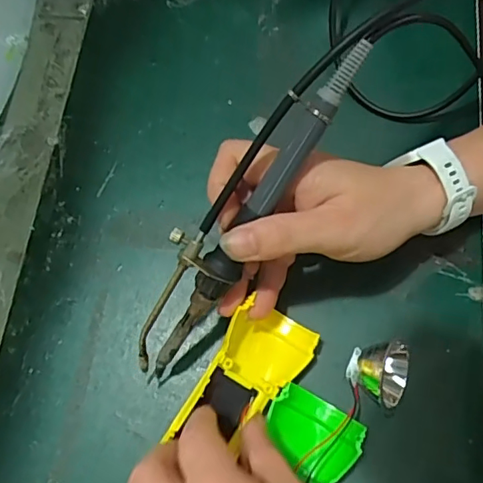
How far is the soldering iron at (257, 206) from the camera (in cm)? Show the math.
Edges: (347, 52), (158, 377)
Real size across the view ≈ 19.3 cm
Apparent size = √((347 - 158)² + (377 - 52)²) = 376 px
Focal length ≈ 530 px
Depth = focal length · real size / apparent size = 530 · 19.3 / 376 = 27.2 cm
